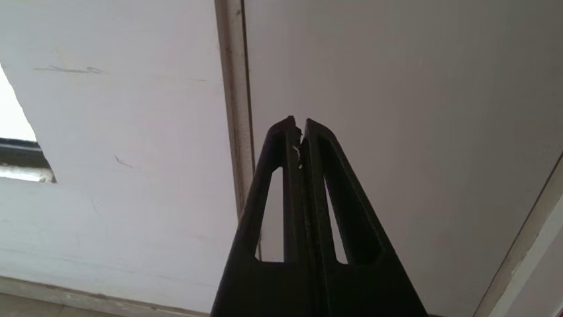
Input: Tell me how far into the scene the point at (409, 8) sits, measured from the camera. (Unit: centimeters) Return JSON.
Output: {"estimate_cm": 58.2}
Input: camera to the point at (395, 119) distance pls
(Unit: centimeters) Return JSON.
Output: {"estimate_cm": 70.1}
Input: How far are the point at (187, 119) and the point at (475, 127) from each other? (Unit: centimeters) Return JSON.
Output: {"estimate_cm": 46.3}
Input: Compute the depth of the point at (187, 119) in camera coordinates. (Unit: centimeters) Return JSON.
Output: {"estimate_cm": 73.3}
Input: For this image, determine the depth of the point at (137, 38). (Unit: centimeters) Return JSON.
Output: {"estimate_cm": 64.2}
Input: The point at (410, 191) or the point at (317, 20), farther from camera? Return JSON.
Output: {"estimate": "point at (410, 191)"}
